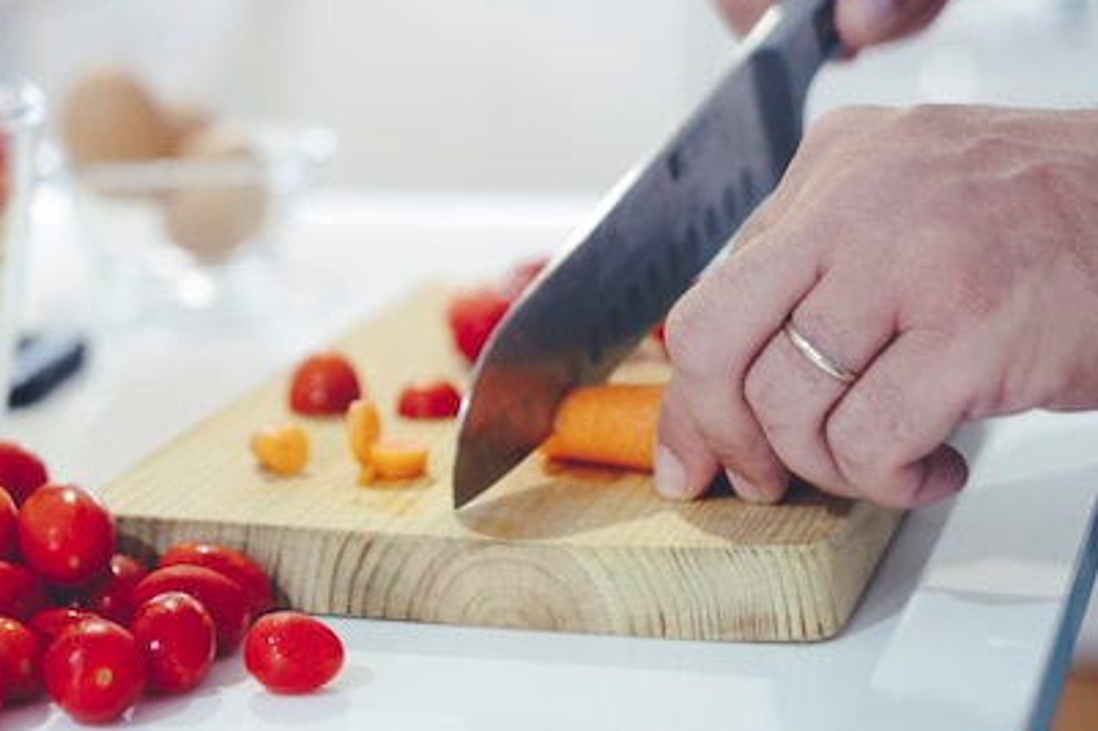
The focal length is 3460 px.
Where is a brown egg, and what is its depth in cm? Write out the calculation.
Position in the image: (217, 198)
Edge pixels: (201, 258), (236, 135)
Size in the image = sqrt((236 - 201)^2 + (258 - 135)^2) = 128 px
Physical size: about 5.5 cm
Depth = focal length * physical size / size in the image = 3460 * 5.5 / 128 = 148.7 cm
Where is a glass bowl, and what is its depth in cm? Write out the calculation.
Position in the image: (195, 217)
Edge pixels: (91, 261), (335, 151)
Size in the image = sqrt((335 - 91)^2 + (261 - 151)^2) = 268 px
Physical size: about 11.5 cm
Depth = focal length * physical size / size in the image = 3460 * 11.5 / 268 = 148.5 cm
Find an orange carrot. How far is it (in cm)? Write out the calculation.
Position in the image: (606, 425)
Edge pixels: (540, 447), (658, 414)
Size in the image = sqrt((658 - 540)^2 + (447 - 414)^2) = 123 px
Physical size: about 3.8 cm
Depth = focal length * physical size / size in the image = 3460 * 3.8 / 123 = 106.9 cm
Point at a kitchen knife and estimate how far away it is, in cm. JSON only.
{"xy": [650, 234], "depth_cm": 113.9}
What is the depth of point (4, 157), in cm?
116.9
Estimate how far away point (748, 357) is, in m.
1.00
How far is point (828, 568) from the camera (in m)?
0.99
